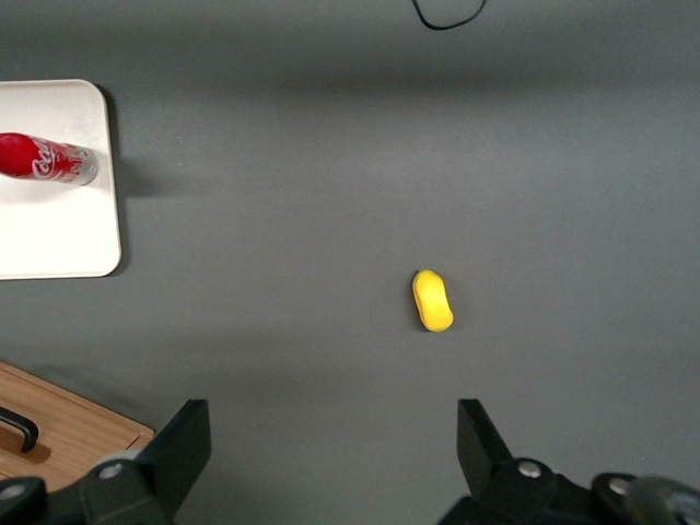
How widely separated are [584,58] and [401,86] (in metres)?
0.249

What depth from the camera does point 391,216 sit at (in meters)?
0.586

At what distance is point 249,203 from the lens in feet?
1.916

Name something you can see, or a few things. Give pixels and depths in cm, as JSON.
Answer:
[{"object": "tray", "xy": [55, 225], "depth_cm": 58.7}]

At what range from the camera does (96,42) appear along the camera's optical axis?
559mm

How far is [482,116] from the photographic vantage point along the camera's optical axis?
570 mm

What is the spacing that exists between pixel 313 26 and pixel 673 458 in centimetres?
81.4

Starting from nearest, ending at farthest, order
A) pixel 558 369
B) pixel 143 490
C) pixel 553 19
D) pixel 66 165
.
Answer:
1. pixel 143 490
2. pixel 66 165
3. pixel 553 19
4. pixel 558 369

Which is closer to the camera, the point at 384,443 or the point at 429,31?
the point at 429,31

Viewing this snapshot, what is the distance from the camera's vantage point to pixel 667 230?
58.8cm

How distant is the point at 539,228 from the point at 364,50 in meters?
0.341

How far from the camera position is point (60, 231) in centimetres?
58.8

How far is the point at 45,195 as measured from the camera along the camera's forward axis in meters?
0.582

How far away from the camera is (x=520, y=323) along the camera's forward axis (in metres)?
0.604

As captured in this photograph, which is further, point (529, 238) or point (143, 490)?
point (529, 238)

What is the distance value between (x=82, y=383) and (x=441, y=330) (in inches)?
20.93

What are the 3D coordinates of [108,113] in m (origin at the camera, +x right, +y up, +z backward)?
(-0.336, 0.205, -0.570)

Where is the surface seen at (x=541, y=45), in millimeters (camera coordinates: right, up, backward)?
(250, 292, -560)
